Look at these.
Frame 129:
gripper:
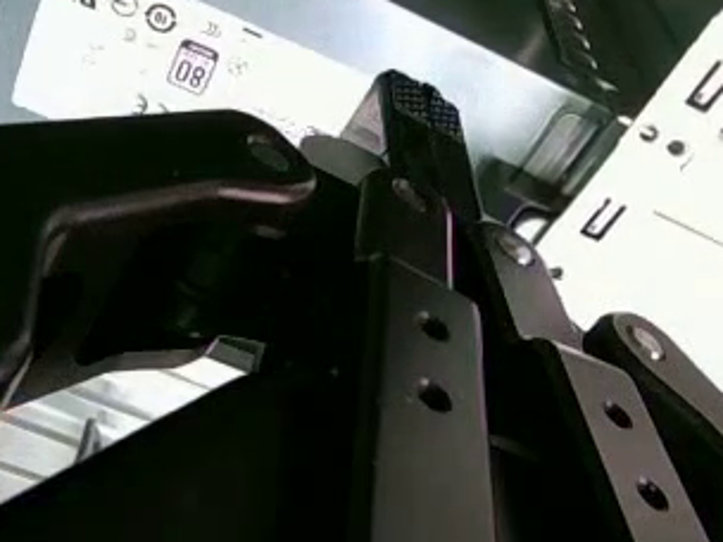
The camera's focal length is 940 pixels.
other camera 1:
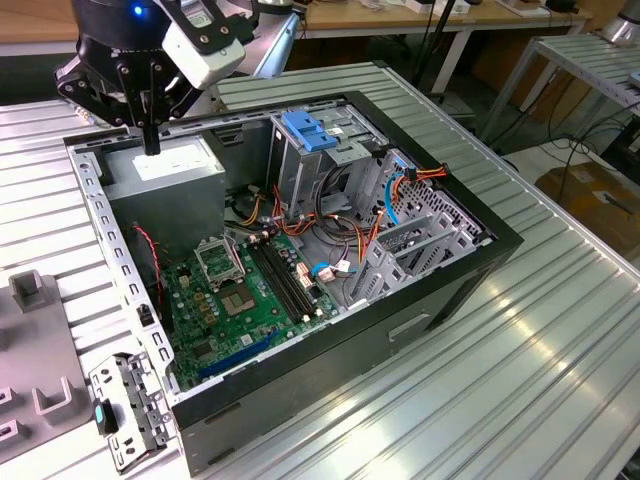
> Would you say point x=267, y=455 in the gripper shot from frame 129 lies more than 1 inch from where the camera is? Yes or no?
yes
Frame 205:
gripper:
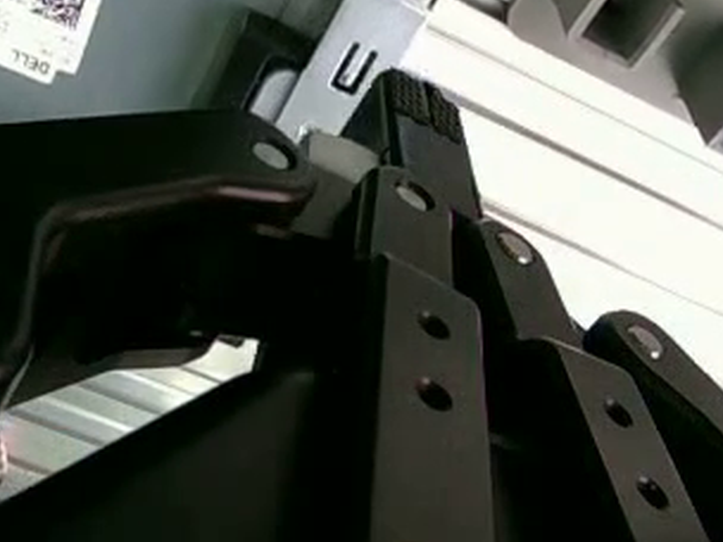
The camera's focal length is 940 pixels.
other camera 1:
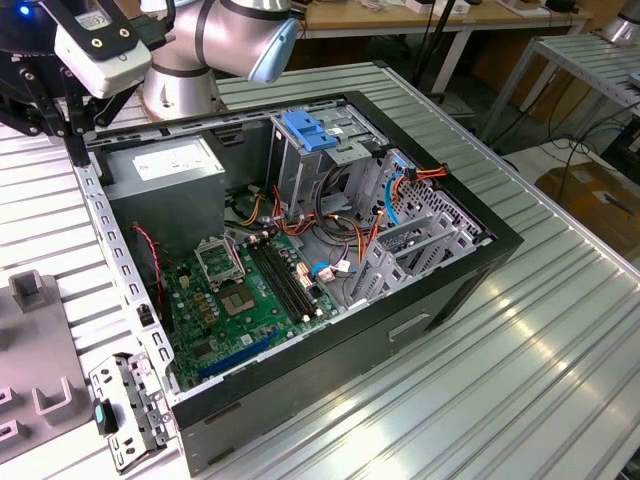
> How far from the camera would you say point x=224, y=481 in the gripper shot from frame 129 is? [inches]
3.0 inches
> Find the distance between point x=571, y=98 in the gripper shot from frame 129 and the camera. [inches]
8.1 inches
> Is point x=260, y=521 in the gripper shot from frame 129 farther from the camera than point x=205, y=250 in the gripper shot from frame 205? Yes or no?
no
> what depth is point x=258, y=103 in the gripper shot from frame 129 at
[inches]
8.3 inches
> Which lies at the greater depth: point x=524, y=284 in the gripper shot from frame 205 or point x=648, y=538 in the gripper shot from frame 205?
point x=524, y=284 in the gripper shot from frame 205
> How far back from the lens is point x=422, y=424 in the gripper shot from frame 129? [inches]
3.2 inches
